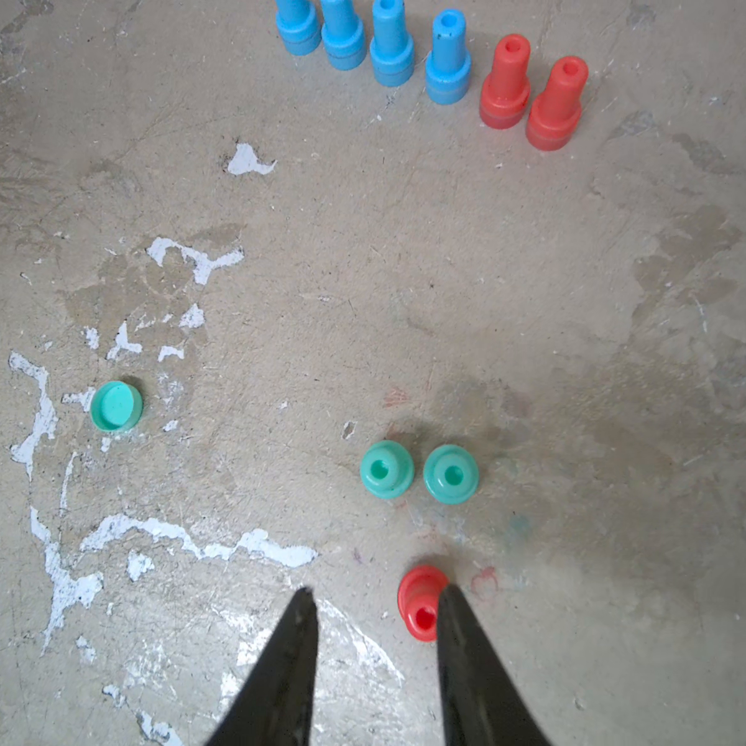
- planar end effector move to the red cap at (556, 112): right: 3.7 inches and up: 4.0 inches
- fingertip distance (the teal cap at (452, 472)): 3.7 inches
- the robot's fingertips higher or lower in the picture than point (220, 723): higher
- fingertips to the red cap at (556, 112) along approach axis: 7.5 inches
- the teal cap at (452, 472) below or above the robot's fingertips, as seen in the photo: above
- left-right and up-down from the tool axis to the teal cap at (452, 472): right: 1.3 inches and down: 1.2 inches
